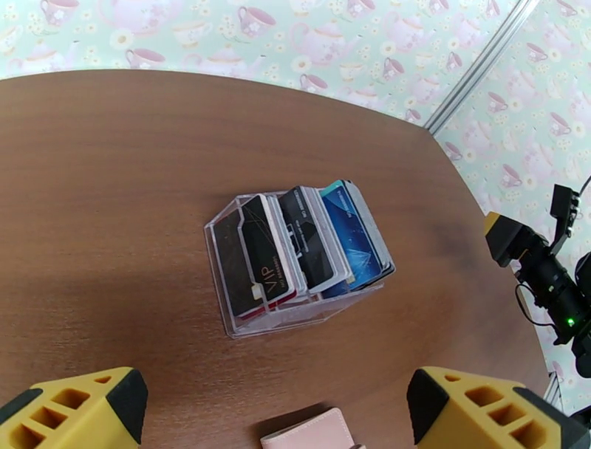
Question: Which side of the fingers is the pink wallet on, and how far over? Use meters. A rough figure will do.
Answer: Right 0.03 m.

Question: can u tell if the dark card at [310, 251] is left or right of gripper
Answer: Right.

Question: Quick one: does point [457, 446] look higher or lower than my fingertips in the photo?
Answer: Lower.

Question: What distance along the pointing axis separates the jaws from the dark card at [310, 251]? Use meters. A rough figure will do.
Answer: 0.15 m.

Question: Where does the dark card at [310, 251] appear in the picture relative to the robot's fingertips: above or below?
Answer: Above.

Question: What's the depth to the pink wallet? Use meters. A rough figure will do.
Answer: 0.20 m.

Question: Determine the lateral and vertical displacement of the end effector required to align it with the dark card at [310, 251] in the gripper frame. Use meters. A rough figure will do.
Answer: Right 0.02 m, then down 0.04 m.

